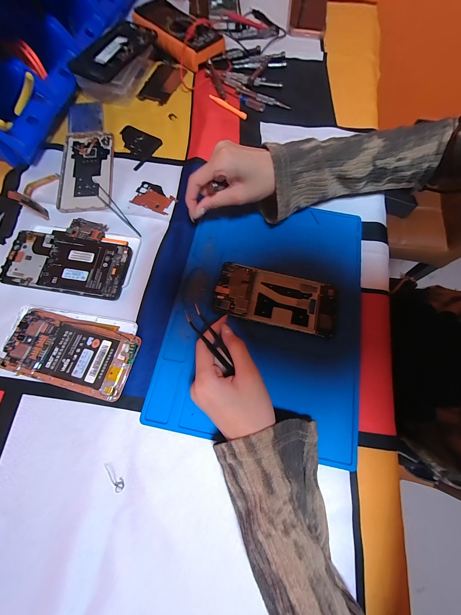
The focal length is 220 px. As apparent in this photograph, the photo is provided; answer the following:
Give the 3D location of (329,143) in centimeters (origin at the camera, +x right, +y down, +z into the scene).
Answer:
(11.5, -19.1, 25.9)

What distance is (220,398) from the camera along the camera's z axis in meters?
0.189

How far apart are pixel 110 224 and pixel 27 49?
29.7 centimetres

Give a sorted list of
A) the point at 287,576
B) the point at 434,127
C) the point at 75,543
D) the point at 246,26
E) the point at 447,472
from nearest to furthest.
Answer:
the point at 287,576, the point at 75,543, the point at 434,127, the point at 447,472, the point at 246,26

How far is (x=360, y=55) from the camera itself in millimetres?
456

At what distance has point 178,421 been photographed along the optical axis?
0.778 feet

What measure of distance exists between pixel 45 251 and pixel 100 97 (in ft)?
1.057

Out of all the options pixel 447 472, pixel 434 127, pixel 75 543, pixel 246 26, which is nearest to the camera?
pixel 75 543

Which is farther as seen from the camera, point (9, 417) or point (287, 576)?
point (9, 417)

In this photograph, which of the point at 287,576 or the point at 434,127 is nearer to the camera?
the point at 287,576

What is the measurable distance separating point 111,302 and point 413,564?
1.583 m

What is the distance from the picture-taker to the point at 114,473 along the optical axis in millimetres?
223

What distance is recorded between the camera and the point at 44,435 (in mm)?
234

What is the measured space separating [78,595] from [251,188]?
42.4 cm

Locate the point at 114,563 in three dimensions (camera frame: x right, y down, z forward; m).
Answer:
(-0.105, 0.232, 0.201)

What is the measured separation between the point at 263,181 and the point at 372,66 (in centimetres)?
48.5

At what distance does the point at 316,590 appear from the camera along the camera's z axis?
15.9 cm

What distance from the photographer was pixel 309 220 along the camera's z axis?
1.061ft

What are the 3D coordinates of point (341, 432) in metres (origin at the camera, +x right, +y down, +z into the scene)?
(0.120, 0.135, 0.241)

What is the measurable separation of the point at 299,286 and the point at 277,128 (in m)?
0.297

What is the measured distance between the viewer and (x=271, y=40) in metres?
0.456

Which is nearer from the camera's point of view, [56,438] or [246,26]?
[56,438]

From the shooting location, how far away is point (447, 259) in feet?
2.349
